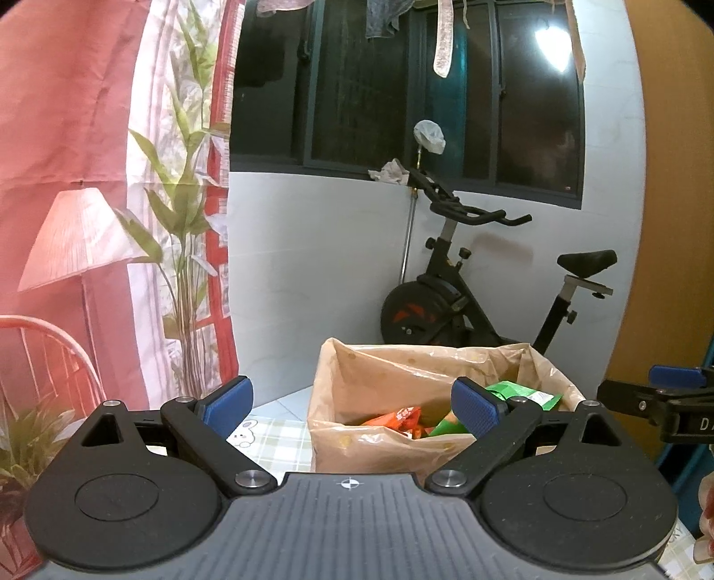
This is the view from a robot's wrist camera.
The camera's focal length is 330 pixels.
Please report the distance between the lens and the spot at pixel column 371, row 243. Use cm. Number only. 163.4
distance camera the spot at pixel column 558, row 300
Use cm. Number only. 107.1
Which is farther away in this picture, the spot at pixel column 279, row 500 or the spot at pixel column 490, row 306? spot at pixel column 490, row 306
What depth would a depth sensor at the camera report for the spot at pixel column 163, row 113 in cm? Number only. 47.2
Farther one, the spot at pixel column 183, row 377 or the spot at pixel column 333, row 206? spot at pixel column 333, row 206
How far from the spot at pixel column 279, row 500 is the spot at pixel column 558, row 300 in cm? Number only. 128.2
